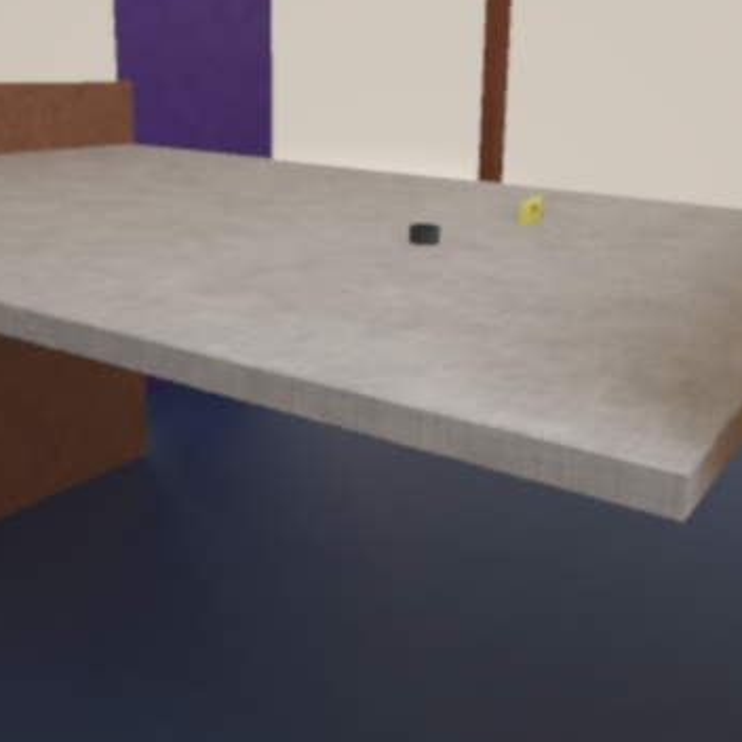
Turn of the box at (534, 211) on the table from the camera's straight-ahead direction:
21°
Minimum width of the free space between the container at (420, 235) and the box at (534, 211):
16.2 cm
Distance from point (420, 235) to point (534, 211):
21.9 cm
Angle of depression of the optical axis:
19°
